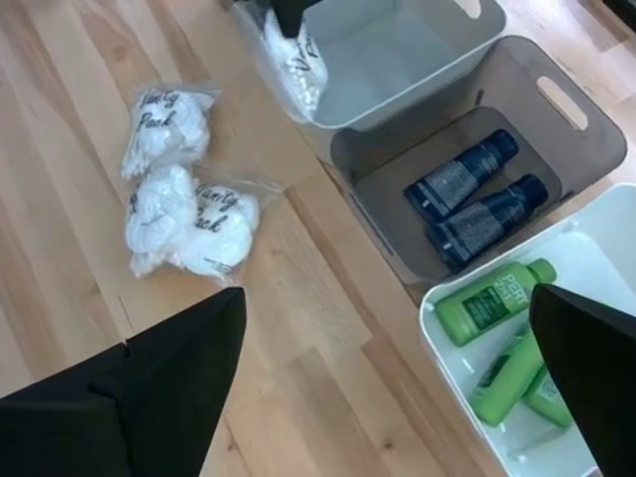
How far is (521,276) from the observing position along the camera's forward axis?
1.068ft

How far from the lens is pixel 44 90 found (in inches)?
18.13

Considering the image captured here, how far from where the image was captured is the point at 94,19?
1.596ft

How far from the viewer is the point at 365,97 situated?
1.389 feet

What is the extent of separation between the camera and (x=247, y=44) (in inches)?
18.06

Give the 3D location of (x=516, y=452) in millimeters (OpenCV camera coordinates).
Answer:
(145, 157, 303)

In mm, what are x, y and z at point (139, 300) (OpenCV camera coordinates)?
(-150, 52, 381)

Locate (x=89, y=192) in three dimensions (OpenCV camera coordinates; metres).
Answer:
(-0.210, -0.042, 0.418)

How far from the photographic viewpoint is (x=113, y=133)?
437 mm

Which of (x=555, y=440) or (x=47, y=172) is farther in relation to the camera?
(x=47, y=172)

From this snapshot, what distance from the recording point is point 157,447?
7.2 centimetres

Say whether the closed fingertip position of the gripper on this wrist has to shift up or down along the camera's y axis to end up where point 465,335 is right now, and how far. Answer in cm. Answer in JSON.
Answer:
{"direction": "down", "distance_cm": 5.6}

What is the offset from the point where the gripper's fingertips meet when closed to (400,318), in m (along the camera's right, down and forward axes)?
(0.049, 0.048, 0.247)

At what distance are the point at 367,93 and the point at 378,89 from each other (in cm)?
1.1

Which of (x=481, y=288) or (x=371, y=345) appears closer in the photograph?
(x=481, y=288)

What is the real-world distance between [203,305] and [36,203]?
0.401 meters

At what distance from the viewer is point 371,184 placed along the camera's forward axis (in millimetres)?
394

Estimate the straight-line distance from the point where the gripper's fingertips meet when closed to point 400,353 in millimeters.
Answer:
254

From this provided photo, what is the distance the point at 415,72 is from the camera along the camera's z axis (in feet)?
1.400

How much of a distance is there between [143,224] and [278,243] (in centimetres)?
10.9

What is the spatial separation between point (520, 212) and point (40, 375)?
0.414 m

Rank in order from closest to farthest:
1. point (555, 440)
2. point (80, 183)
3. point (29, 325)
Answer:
point (555, 440), point (29, 325), point (80, 183)

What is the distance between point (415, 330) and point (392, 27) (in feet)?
1.021

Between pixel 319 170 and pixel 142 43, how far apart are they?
0.799 feet

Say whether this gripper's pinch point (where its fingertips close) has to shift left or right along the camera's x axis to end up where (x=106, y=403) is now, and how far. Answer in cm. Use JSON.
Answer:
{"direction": "left", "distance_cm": 4.9}

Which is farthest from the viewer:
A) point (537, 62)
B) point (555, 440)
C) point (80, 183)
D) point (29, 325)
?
point (80, 183)
